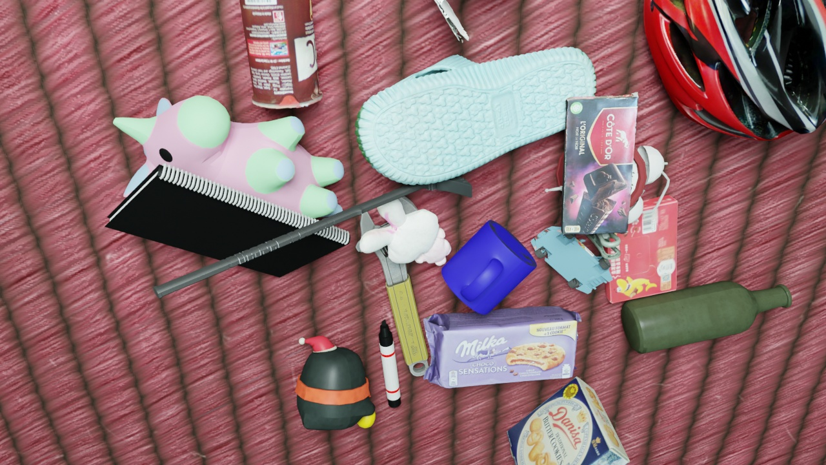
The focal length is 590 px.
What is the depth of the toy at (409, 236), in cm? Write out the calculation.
Edge pixels: (356, 244), (450, 244)
True size ≈ 10.9 cm
Apparent size = 450 - 356 = 94 px
Depth = focal length × true size / apparent size = 590 × 10.9 / 94 = 68.4 cm
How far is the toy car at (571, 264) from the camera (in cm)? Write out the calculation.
Edge pixels: (540, 232), (599, 285)
True size ≈ 9.9 cm
Apparent size = √((599 - 540)² + (285 - 232)²) = 79 px
Depth = focal length × true size / apparent size = 590 × 9.9 / 79 = 73.9 cm
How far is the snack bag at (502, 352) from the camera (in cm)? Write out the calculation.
Edge pixels: (430, 351), (577, 339)
True size ≈ 19.6 cm
Apparent size = √((577 - 430)² + (351 - 339)²) = 147 px
Depth = focal length × true size / apparent size = 590 × 19.6 / 147 = 78.7 cm
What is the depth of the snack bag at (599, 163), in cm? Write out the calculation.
Edge pixels: (602, 96), (595, 233)
True size ≈ 14.9 cm
Apparent size = √((602 - 595)² + (233 - 96)²) = 137 px
Depth = focal length × true size / apparent size = 590 × 14.9 / 137 = 64.2 cm
